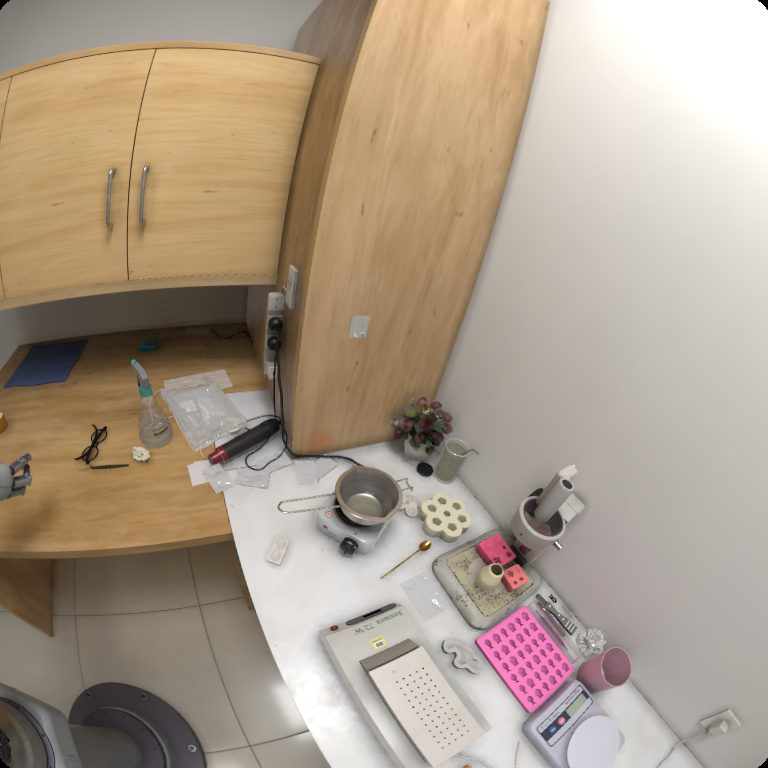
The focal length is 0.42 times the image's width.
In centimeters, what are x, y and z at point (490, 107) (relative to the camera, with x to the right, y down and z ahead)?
(22.4, -58.1, 47.7)

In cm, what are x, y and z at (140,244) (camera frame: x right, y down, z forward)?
(-56.5, -32.4, 55.2)

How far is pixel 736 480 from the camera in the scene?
272 mm

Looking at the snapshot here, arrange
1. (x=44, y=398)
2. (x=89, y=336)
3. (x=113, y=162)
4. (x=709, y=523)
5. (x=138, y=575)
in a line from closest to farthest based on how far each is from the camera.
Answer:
(x=709, y=523), (x=113, y=162), (x=44, y=398), (x=138, y=575), (x=89, y=336)

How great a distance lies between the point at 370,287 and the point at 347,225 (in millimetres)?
138

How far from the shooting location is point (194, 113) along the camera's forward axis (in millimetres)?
441

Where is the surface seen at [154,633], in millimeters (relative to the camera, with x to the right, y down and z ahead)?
(-878, 954, 746)

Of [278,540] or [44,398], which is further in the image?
[44,398]

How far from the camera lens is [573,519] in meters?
0.517

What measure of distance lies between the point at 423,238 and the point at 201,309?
42.48 inches

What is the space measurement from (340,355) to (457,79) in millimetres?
636

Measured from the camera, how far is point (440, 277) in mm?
688

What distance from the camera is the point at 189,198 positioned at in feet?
1.828

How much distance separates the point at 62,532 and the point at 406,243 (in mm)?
970

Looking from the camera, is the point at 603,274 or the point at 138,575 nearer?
the point at 603,274

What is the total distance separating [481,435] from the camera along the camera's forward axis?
0.786m

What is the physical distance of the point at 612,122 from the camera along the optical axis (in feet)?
1.176

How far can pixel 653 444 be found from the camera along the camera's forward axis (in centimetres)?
41.6

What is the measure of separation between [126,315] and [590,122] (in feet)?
5.456

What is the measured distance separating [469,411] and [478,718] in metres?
0.695

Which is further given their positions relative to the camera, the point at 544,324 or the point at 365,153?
the point at 544,324

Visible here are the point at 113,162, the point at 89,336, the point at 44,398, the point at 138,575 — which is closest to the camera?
the point at 113,162

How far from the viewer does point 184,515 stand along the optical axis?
1.847ft
